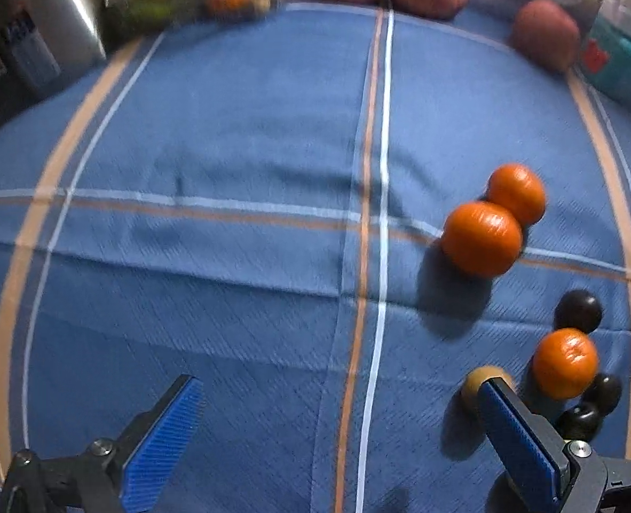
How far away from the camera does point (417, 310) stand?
150 mm

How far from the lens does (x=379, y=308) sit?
0.150 metres

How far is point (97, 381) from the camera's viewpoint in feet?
0.440

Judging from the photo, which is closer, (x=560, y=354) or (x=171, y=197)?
(x=560, y=354)

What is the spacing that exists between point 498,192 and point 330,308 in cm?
10.9

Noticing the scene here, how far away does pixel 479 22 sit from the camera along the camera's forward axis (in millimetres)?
259

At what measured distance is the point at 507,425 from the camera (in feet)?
0.246

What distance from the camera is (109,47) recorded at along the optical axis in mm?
230

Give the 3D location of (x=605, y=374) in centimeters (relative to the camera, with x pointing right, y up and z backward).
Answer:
(16.8, -6.5, -12.4)

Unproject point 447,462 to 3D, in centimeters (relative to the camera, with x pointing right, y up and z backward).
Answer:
(6.2, -9.8, -12.4)

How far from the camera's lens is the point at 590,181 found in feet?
0.605

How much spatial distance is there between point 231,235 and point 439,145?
0.134m

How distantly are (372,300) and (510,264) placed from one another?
0.229 feet

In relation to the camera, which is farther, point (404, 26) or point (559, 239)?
point (404, 26)

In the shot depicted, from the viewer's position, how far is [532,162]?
18.6 cm

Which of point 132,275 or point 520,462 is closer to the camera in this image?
point 520,462

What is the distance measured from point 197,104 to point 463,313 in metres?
0.209
